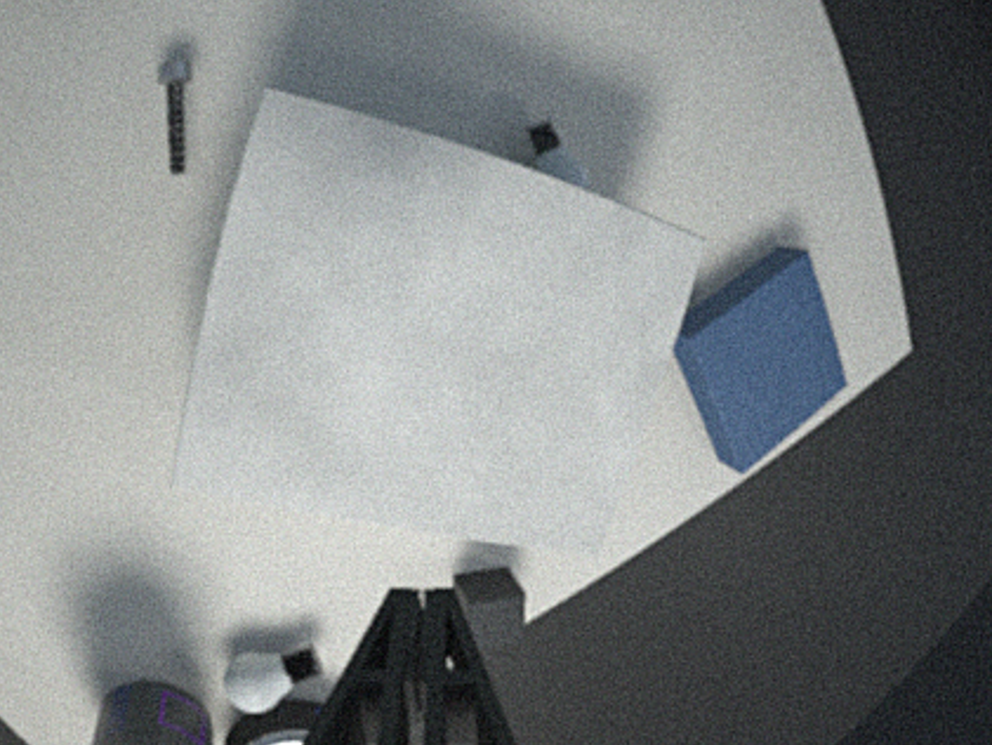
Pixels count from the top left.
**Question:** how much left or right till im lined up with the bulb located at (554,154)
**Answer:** Right by 4.7cm.

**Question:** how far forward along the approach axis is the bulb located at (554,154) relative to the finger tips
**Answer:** 19.9cm.

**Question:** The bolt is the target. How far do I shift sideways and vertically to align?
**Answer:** Left by 10.8cm, then up by 8.7cm.

